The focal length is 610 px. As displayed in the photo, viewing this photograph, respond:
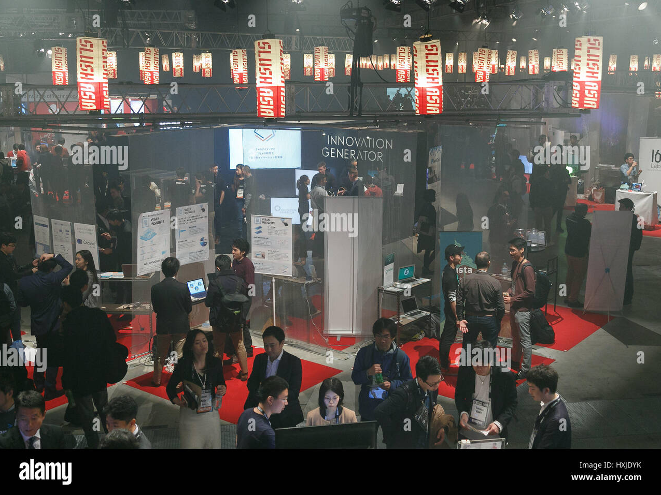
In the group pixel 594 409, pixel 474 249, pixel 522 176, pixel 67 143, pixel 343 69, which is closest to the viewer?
pixel 594 409

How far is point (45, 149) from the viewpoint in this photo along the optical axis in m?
12.5

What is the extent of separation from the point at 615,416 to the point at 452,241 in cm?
257

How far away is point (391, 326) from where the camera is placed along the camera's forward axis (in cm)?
477

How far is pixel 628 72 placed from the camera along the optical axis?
2124 cm

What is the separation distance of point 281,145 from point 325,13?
9.48 metres

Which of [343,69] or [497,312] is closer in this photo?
[497,312]

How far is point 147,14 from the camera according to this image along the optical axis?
1800cm

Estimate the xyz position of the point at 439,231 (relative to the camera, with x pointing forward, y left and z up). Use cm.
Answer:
(775, -140, 21)

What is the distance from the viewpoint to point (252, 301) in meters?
7.86

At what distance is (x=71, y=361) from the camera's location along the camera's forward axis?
16.4 feet

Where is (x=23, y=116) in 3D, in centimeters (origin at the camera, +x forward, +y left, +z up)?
(1168, 590, 253)

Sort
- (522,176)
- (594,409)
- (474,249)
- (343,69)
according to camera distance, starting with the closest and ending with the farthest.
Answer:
(594,409)
(474,249)
(522,176)
(343,69)

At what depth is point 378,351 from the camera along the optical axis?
4836 mm

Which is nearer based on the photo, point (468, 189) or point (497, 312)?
point (497, 312)

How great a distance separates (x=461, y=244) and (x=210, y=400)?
12.9 feet

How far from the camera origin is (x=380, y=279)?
7.64 meters

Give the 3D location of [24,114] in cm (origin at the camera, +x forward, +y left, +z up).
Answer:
(1197, 604, 263)

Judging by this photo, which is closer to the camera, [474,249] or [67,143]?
[474,249]

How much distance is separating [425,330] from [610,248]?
2.80 metres

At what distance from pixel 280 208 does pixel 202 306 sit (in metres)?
2.70

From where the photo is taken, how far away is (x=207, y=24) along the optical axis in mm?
19405

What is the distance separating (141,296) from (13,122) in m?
5.49
